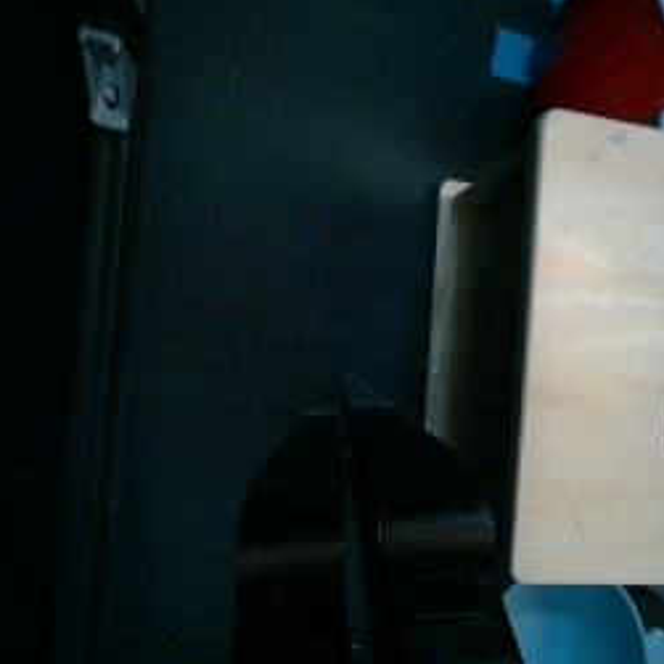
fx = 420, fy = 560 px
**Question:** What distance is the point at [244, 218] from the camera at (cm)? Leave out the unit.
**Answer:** 29.6

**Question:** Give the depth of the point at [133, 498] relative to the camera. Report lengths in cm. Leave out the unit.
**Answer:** 28.5

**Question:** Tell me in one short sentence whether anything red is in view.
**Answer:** Yes, there is something red in the top right corner.

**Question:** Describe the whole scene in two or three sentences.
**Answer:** A black gripper with its jaws together points up over a dark surface. To the right is a pale wooden object with rounded corners, with something red above it and a light blue object below it. A dark rail with a metal bracket runs along the left side.

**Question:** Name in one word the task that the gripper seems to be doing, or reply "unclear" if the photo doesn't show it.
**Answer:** Unclear

